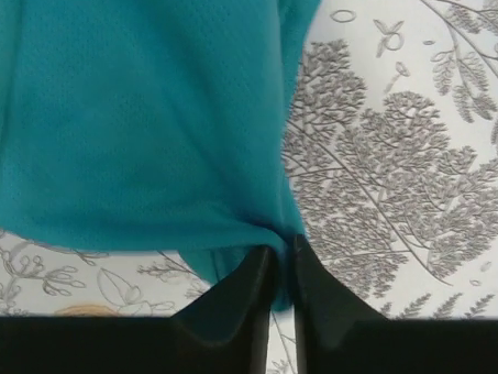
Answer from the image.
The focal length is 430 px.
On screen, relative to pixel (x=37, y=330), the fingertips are higher.
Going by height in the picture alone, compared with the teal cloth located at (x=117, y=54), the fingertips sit lower.
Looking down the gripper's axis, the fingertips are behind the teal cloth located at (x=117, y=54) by 3.5 centimeters.
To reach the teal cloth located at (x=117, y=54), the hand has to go left.
